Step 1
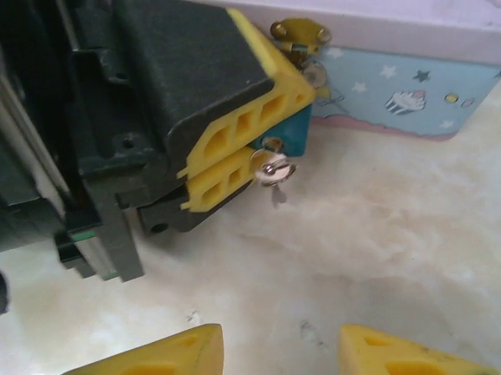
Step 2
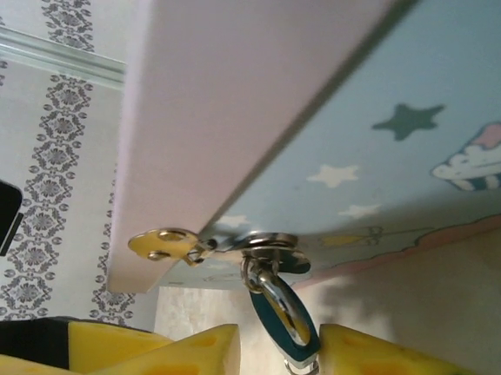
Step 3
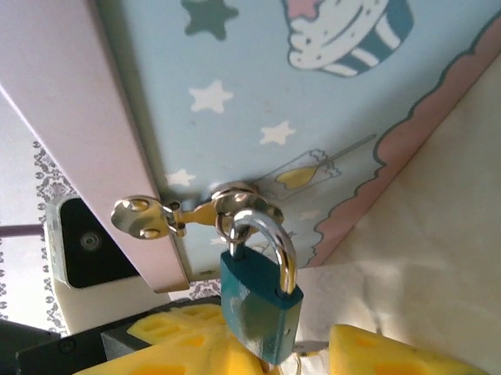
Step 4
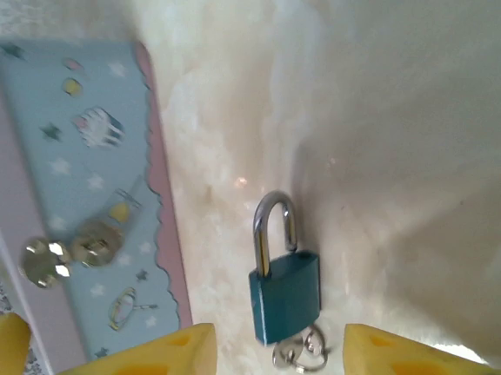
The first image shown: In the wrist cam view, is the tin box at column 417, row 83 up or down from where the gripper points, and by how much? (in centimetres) 6.0 centimetres up.
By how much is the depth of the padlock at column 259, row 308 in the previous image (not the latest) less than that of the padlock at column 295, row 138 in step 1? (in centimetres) 4.0 centimetres.
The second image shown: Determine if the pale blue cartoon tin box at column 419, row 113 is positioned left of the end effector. Nope.
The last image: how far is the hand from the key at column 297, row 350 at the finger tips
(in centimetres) 4.9 centimetres.
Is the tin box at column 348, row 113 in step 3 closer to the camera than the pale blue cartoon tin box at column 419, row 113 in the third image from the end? Nope.
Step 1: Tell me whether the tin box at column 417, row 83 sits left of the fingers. Nope.
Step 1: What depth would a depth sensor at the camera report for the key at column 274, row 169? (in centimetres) 12.9 centimetres.
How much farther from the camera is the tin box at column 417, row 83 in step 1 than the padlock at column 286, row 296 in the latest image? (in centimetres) 3.1 centimetres.
